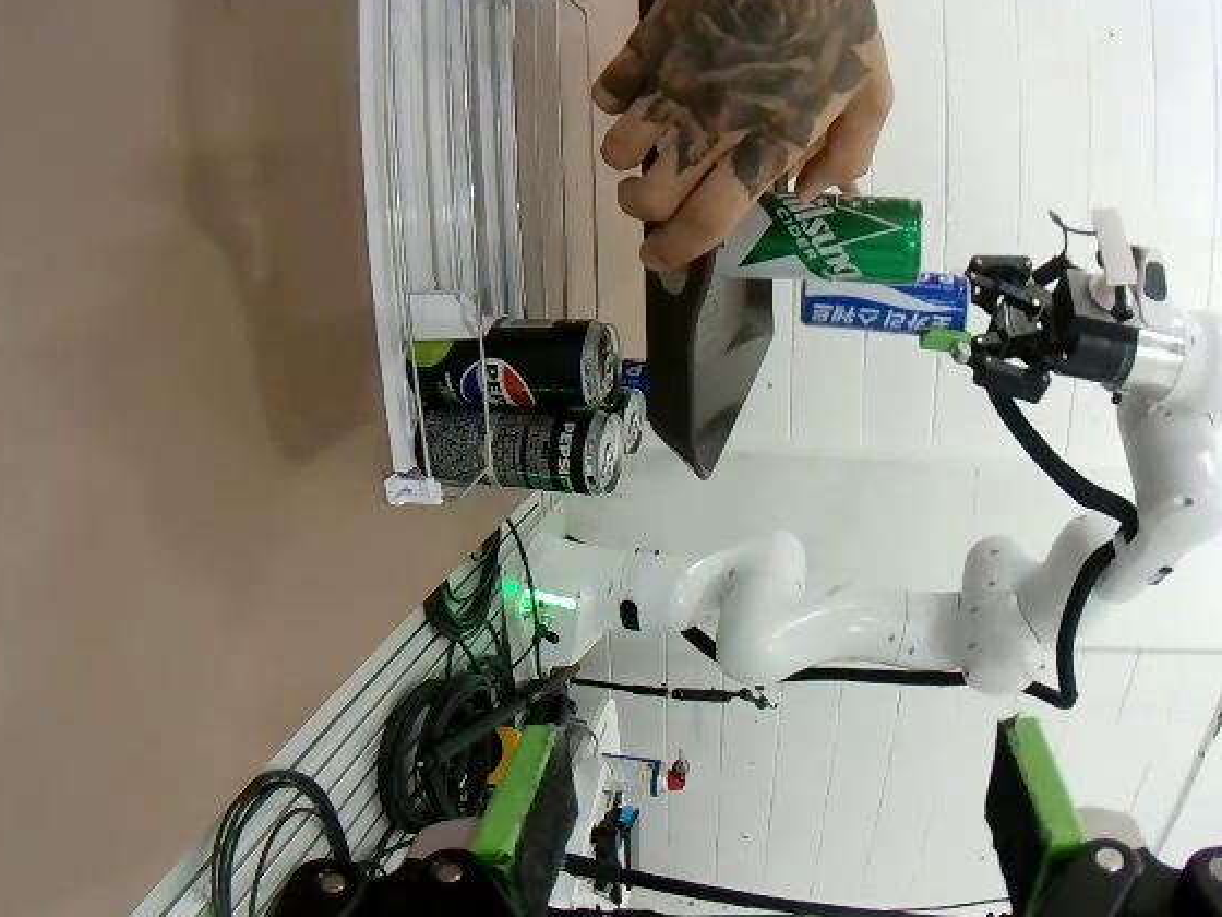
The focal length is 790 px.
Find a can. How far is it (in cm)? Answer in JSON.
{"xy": [540, 361], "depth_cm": 47.3}
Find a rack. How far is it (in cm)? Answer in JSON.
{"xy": [476, 55], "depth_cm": 53.9}
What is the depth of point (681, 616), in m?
1.06
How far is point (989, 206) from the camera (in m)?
1.71
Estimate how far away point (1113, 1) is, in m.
1.44
